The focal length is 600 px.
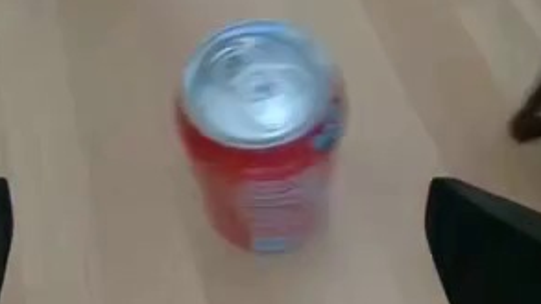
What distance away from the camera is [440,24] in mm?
372

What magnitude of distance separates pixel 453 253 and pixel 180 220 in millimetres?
231

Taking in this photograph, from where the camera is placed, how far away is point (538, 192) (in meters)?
0.329

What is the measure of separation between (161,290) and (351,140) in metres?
0.130

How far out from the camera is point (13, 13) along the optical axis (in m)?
0.385

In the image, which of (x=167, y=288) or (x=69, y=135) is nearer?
(x=167, y=288)

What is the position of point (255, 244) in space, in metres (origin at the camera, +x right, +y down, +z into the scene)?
(-0.008, 0.044, 0.298)

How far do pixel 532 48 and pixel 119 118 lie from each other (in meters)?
0.239

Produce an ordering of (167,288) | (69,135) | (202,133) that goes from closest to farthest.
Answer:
(202,133) → (167,288) → (69,135)

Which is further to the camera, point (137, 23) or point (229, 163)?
point (137, 23)

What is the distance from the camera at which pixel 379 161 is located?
1.106 feet

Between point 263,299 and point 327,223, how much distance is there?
0.168 feet

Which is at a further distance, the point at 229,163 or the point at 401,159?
the point at 401,159

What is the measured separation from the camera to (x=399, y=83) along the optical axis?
1.168 ft

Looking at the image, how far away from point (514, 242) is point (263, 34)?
15.0cm

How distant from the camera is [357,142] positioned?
13.44 inches

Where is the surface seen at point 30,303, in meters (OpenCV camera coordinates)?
(-0.127, 0.080, 0.306)

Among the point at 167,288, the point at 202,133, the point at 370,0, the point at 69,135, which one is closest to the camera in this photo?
the point at 202,133

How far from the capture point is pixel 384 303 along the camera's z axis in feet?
1.007

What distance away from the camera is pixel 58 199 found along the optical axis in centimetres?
32.9

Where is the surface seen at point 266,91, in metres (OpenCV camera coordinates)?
(-0.002, -0.022, 0.217)

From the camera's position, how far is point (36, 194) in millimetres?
330

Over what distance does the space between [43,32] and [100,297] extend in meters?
0.182
